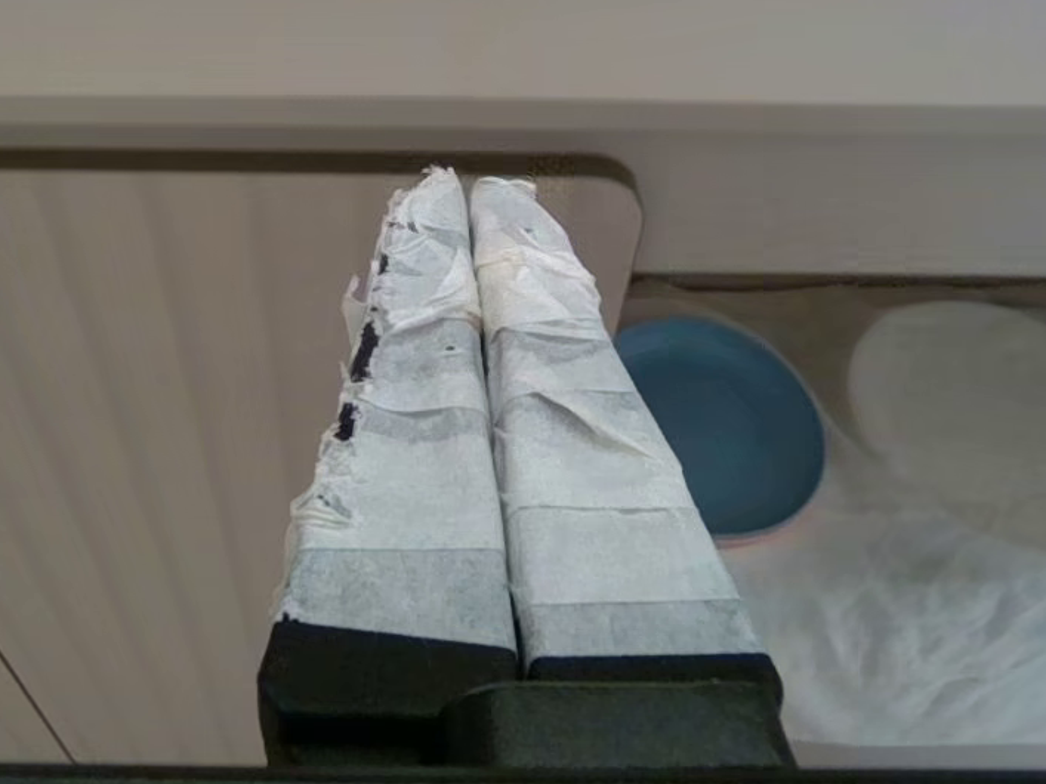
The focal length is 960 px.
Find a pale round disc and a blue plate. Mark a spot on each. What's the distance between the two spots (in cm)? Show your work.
Pale round disc: pixel (1006, 422), depth ~ 77.2 cm
Blue plate: pixel (730, 403), depth ~ 77.6 cm
Difference in the image plane ~ 22.5 cm
Depth difference = 77.6 - 77.2 = 0.4 cm
Distance = sqrt(difference in the image plane**2 + depth difference**2) = sqrt(22.5**2 + 0.4**2) = 22.5 cm
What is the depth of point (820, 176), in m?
0.395
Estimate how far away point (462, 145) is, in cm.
38.6
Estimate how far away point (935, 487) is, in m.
0.734
